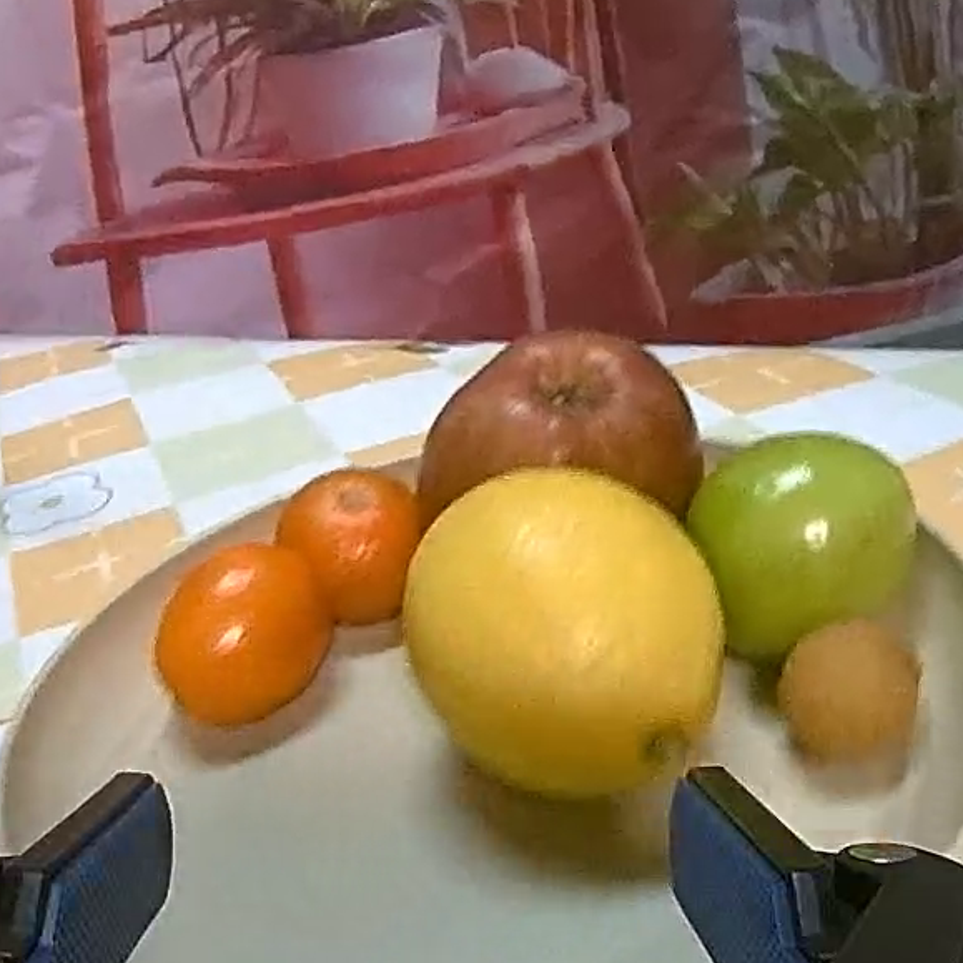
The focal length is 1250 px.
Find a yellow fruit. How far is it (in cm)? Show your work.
Position in the image: (564, 634)
Edge pixels: (562, 469), (562, 795)
Span in the image = 795 - 469 = 326 px
Actual span: about 5.6 cm
Distance = focal length * actual span / span in the image = 1250 * 5.6 / 326 = 21.5 cm
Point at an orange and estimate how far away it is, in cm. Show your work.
Position in the image: (241, 634)
Edge pixels: (165, 682), (319, 583)
Span in the image = sqrt((319 - 165)^2 + (682 - 583)^2) = 183 px
Actual span: about 3.9 cm
Distance = focal length * actual span / span in the image = 1250 * 3.9 / 183 = 26.6 cm
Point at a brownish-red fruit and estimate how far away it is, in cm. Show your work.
Position in the image: (592, 401)
Edge pixels: (429, 431), (694, 422)
Span in the image = sqrt((694 - 429)^2 + (431 - 422)^2) = 265 px
Actual span: about 5.7 cm
Distance = focal length * actual span / span in the image = 1250 * 5.7 / 265 = 26.9 cm
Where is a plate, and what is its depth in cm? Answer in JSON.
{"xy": [390, 927], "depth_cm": 20.6}
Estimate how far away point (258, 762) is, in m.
0.254
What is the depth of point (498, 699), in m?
0.201
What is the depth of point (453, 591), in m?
0.211
